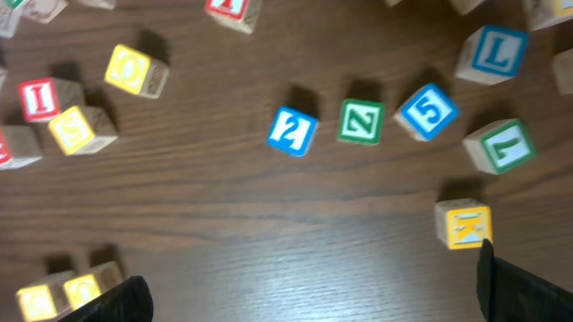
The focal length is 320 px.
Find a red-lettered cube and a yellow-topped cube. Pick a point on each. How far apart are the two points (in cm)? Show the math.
Red-lettered cube: pixel (51, 94), depth ≈ 25.3 cm
Yellow-topped cube: pixel (464, 217), depth ≈ 23.5 cm
Gap across the image ≈ 33.1 cm
Depth gap = 25.3 − 23.5 = 1.8 cm
Straight-line distance = √(gap across the image² + depth gap²) = √(33.1² + 1.8²) = 33.1 cm
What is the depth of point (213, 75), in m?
0.27
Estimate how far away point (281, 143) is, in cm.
24.2
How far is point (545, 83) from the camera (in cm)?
24.8
